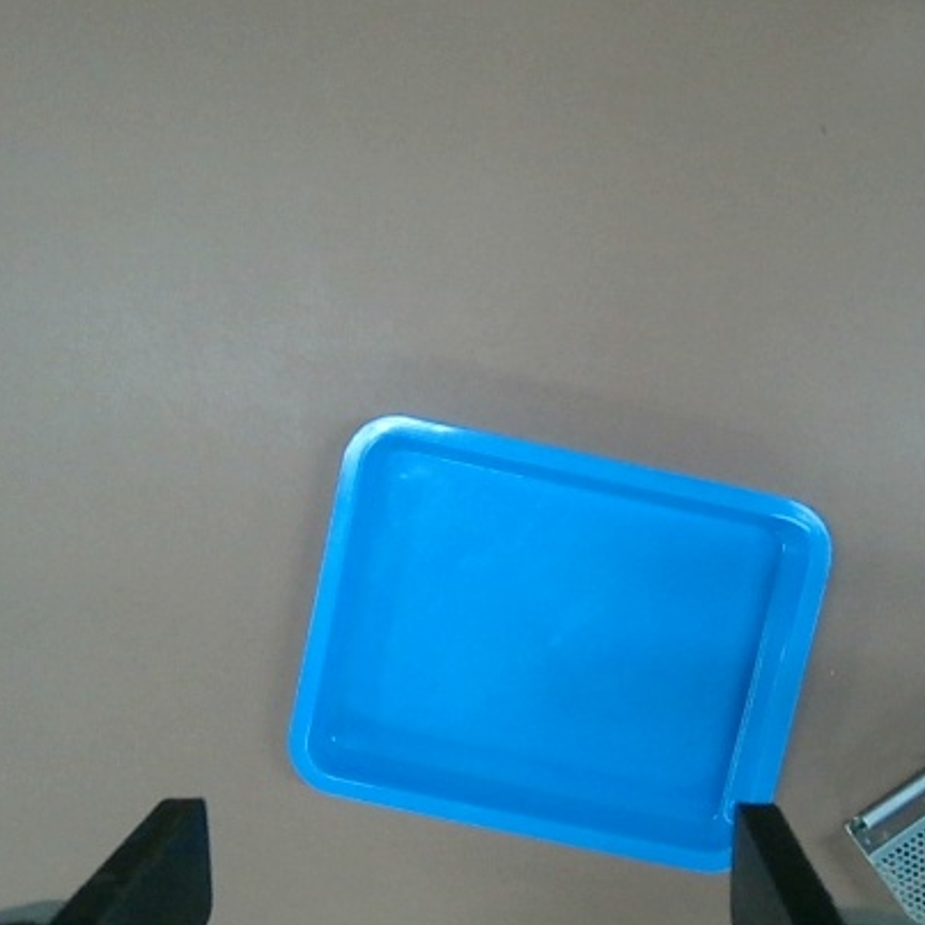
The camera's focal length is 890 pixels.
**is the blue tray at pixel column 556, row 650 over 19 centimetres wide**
yes

